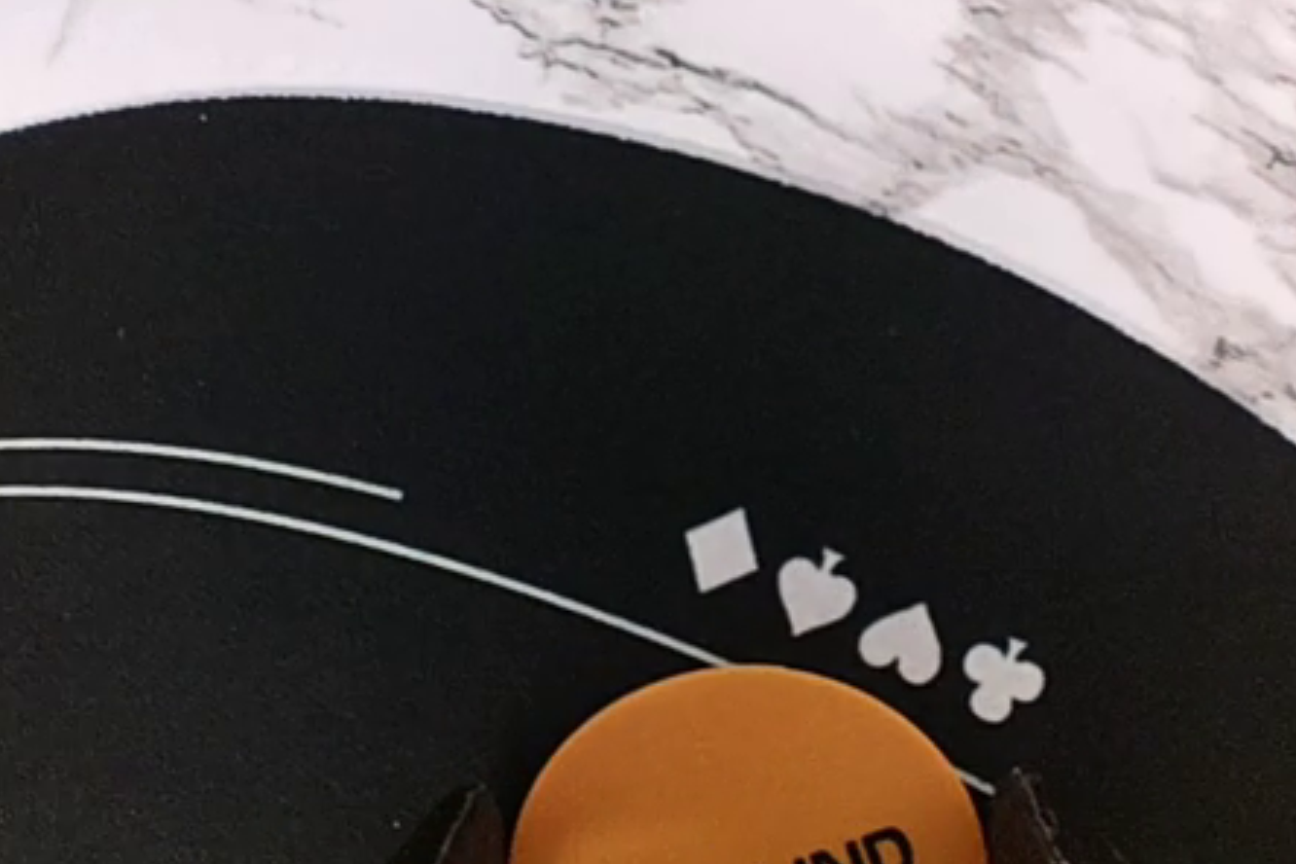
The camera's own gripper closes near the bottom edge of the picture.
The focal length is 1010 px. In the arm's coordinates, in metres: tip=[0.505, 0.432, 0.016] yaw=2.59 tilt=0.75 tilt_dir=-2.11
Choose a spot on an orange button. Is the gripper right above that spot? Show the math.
Orange button: pixel (745, 859)
Spot straight below the gripper: (749, 837)
Gap right in the image ≈ 0.000 m
Gap up in the image ≈ -0.001 m
Image right, in the arm's axes = (cos(yaw), sin(yaw)) = (cos(2.59), sin(2.59)) = (-0.852, 0.524)
Image up, in the arm's axes = (-sin(yaw), cos(yaw)) = (-0.524, -0.852)
Move = gap right · image right + gap up · image up = 0.000 · (-0.852, 0.524) + (-0.001) · (-0.524, -0.852) = (0.001, 0.001) m
Goal = tip + move = (0.505, 0.432) + (0.001, 0.001) = (0.506, 0.433) m
Distance to move = √(0.001² + 0.001²) = 0.001 m
Lined up (within 0.02 m)? 0.001 < 0.02, so yes
